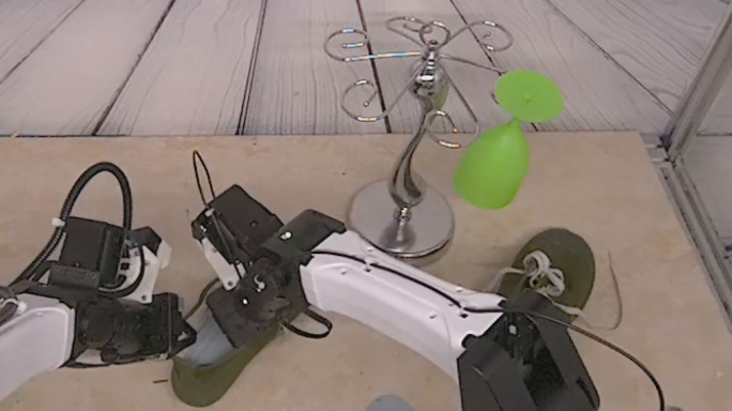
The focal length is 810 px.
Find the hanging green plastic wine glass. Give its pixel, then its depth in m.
(491, 165), 0.966 m
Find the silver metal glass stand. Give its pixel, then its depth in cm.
(415, 66), 92.4 cm
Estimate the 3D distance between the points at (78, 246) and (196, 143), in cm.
48.0
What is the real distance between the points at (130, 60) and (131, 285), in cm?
42.7
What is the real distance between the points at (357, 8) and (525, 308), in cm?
60.7
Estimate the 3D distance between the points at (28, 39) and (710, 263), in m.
0.997
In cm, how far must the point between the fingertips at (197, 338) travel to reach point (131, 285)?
13.6
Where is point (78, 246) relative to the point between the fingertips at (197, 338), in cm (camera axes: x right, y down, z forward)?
-10.5, -11.7, -16.2
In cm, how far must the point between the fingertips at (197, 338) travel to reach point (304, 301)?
25.2
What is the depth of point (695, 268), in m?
1.093
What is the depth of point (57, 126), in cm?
126.7
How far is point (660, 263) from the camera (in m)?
1.086
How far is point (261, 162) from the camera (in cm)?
122.5
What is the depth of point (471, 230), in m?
1.129
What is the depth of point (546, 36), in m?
1.138
